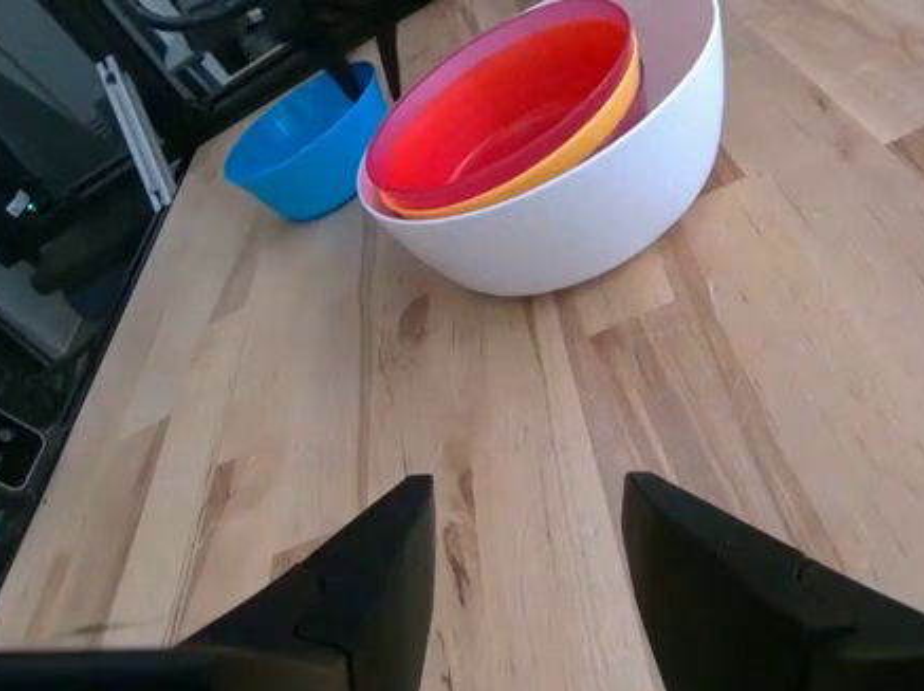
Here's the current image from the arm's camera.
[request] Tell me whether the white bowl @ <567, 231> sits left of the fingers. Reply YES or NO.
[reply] NO
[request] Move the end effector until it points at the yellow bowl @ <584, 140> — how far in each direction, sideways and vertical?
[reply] 3.0 cm to the right / 5.1 cm up
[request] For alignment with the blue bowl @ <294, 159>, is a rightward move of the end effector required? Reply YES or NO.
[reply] NO
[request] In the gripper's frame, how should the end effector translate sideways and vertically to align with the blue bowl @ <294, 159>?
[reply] 11.1 cm to the left / 3.7 cm up
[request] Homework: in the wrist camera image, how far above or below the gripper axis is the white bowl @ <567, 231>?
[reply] 2.0 cm up
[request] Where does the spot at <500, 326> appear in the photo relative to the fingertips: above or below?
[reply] above
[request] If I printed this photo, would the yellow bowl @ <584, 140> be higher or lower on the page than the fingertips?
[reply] higher
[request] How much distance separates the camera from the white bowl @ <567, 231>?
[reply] 24.7 cm
